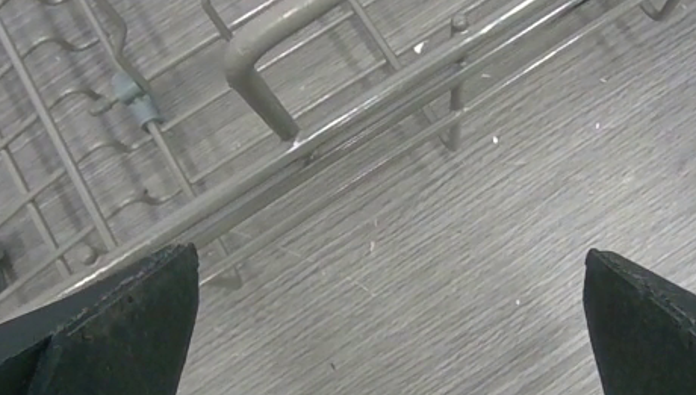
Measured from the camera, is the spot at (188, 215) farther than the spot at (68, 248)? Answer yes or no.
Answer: No.
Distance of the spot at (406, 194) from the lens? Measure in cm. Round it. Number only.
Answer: 31
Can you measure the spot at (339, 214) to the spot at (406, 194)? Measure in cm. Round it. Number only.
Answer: 3
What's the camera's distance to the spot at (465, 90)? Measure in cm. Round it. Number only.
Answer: 32
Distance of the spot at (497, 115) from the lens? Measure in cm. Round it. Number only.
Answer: 31
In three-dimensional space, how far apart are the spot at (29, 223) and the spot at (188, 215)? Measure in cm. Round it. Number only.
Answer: 22
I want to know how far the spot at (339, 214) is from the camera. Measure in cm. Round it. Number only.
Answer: 32
